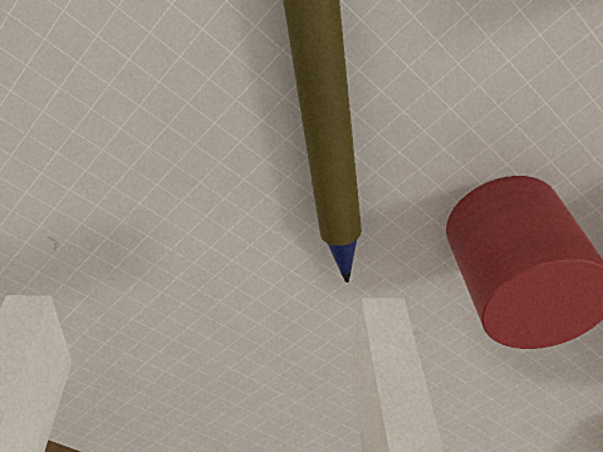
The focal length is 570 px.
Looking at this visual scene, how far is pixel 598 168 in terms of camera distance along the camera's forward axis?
0.558ft

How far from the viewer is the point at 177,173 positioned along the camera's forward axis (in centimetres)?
16.1

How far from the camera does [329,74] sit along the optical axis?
0.13 metres

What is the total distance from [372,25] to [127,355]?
0.15 meters

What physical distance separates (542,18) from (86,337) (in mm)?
175

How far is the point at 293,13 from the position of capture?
0.406 ft

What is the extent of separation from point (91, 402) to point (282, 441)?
8.6 centimetres

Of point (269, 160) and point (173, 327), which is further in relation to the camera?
point (173, 327)

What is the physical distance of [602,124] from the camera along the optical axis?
0.16 m

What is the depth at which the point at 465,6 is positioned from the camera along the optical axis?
0.14 m

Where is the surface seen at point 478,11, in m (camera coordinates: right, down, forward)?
(0.042, -0.051, 0.138)

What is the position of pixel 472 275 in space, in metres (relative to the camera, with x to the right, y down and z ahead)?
(0.047, 0.014, 0.159)

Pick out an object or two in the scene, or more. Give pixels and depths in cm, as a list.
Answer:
- marker (327, 122): 13.9 cm
- cylinder (528, 264): 14.4 cm

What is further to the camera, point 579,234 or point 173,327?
point 173,327

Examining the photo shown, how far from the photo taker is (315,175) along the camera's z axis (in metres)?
0.15

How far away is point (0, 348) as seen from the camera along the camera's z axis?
104mm

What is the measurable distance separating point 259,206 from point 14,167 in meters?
0.07
